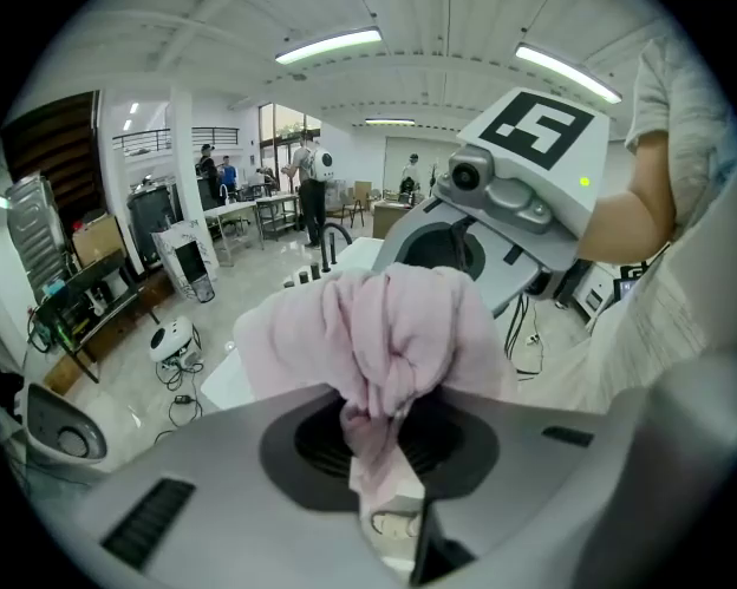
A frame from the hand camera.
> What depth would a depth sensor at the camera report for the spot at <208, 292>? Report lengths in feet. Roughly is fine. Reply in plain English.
Relative to the camera, the spot at <208, 292> sits at a depth of 5 feet.
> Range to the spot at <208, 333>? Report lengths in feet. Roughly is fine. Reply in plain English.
Relative to the camera, the spot at <208, 333> sits at a depth of 4 feet.
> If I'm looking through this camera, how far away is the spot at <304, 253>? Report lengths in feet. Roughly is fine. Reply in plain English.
From where the picture was taken, the spot at <304, 253> is about 9 feet away.
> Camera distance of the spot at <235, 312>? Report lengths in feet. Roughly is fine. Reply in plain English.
Along the camera's viewing axis, the spot at <235, 312> is 5 feet out.
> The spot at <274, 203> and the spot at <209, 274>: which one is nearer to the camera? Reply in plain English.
Looking at the spot at <274, 203> and the spot at <209, 274>, what sits nearer the lens is the spot at <209, 274>.
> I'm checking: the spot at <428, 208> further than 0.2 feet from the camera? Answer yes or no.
yes
